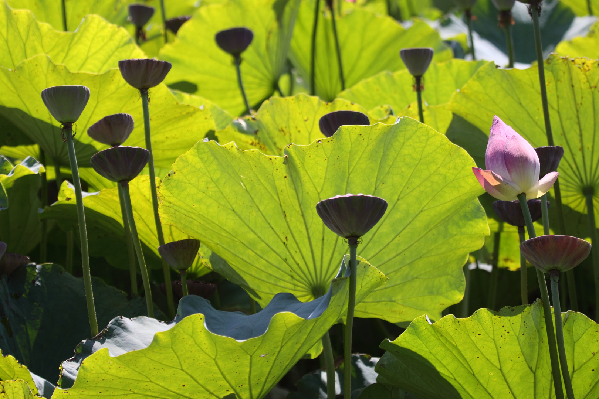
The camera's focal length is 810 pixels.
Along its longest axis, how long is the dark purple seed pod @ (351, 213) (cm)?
around 9 centimeters
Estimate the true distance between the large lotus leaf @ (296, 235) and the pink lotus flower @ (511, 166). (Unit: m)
Looks like 0.41 meters.
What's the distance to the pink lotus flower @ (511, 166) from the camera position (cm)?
Somewhere near 114 centimeters.
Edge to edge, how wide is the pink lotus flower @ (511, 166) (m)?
About 0.12 meters, judging by the image.
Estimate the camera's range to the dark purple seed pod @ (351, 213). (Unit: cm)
Depth: 106 centimeters.
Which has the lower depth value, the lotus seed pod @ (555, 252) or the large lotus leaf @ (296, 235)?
Closer: the lotus seed pod
